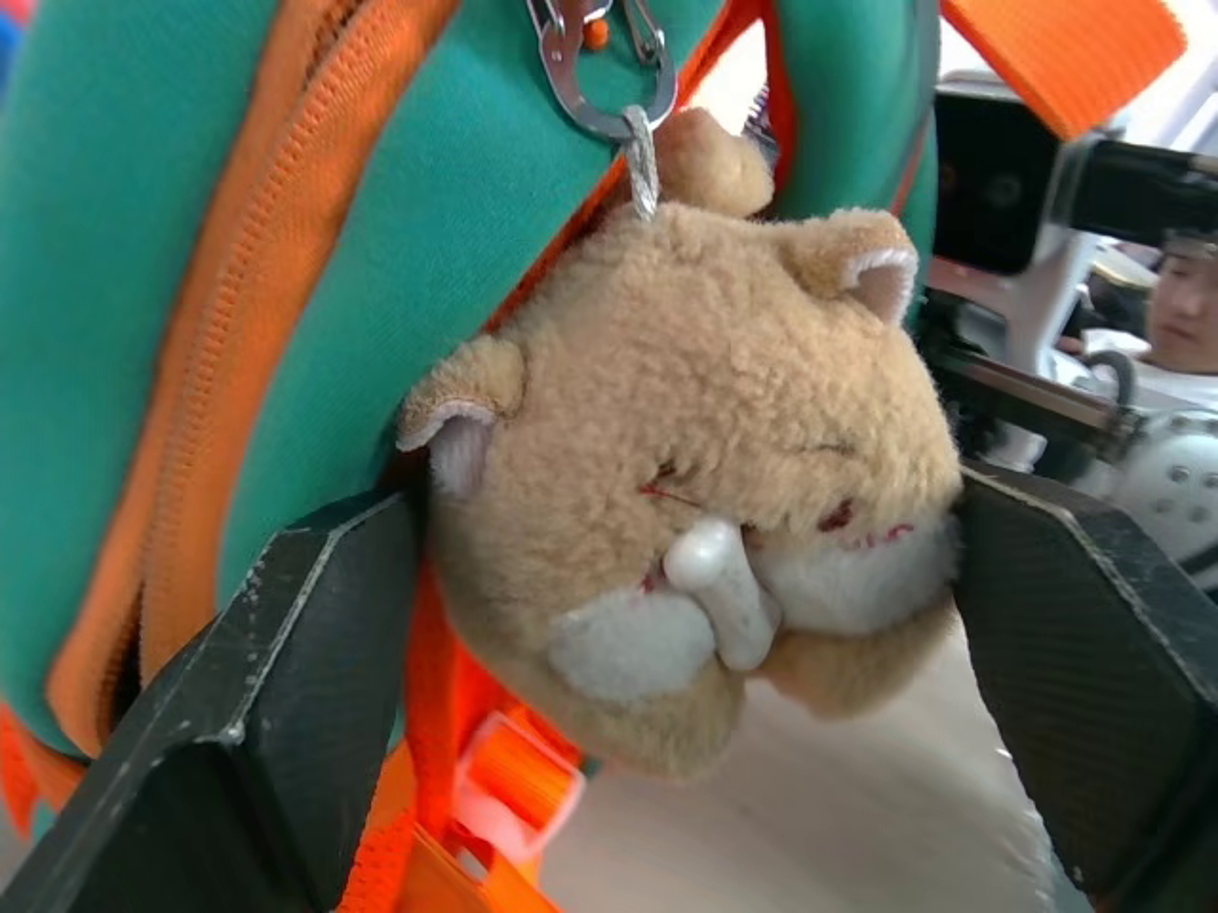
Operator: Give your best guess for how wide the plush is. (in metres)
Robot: 0.075
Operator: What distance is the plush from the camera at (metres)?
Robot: 0.087
